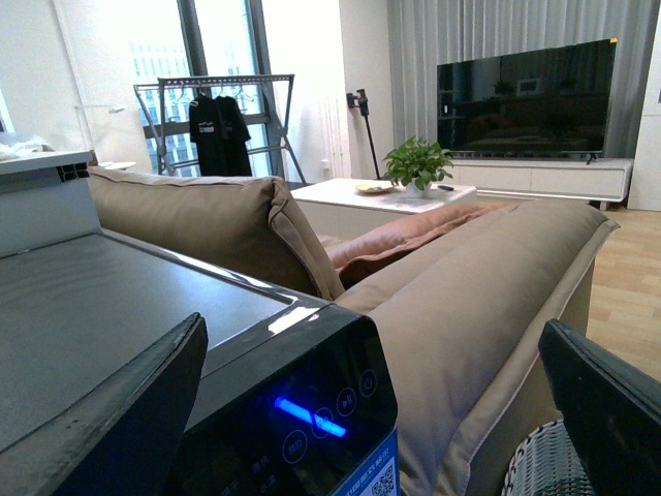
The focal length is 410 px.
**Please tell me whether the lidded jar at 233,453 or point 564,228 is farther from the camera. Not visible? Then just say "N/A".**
N/A

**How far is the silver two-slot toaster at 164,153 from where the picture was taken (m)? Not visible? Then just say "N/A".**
N/A

**How distant is point 242,332 from the lit control panel at 311,419 (m)? Not visible? Then just say "N/A".**
about 0.076 meters

**For this image, determine the depth of point 41,300. (in m)**
about 0.386 meters

